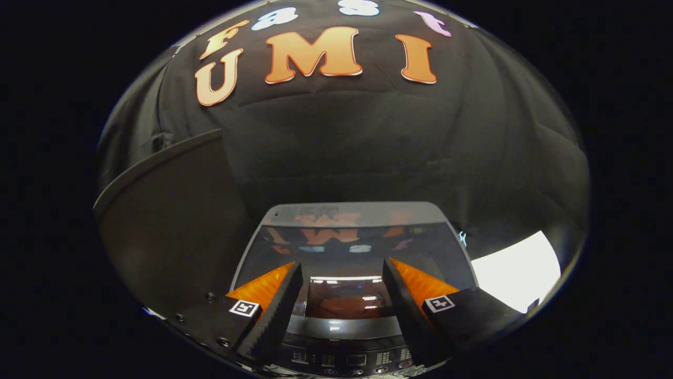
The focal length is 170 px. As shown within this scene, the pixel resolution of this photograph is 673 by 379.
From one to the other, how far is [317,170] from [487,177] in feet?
3.040

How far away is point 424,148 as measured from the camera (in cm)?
65.2

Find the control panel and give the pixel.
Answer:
(347, 360)

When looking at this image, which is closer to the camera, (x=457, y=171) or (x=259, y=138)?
(x=259, y=138)

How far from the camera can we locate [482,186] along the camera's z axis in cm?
74.3

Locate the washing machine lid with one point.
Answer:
(347,247)

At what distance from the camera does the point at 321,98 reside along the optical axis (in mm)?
532

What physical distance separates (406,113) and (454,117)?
243mm

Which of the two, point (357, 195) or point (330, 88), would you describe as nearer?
point (330, 88)

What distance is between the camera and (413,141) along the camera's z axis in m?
0.635

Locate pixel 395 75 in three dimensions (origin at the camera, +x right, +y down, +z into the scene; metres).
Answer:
(0.207, -0.530, 0.469)

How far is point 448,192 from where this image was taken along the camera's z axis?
0.785 metres

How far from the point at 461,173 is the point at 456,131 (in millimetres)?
255

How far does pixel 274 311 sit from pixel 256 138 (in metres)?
0.725

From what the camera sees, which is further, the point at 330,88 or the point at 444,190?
the point at 444,190

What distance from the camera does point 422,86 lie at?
0.487 meters

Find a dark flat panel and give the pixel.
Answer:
[168, 231]

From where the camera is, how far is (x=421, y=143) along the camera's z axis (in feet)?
2.093

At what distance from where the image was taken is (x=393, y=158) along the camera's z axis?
678mm

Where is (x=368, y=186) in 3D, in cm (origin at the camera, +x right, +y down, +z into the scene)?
(12.2, -5.1, 75.0)

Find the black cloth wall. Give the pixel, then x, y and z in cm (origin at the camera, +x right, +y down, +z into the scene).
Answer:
(368, 142), at (10.6, -24.3, 63.6)
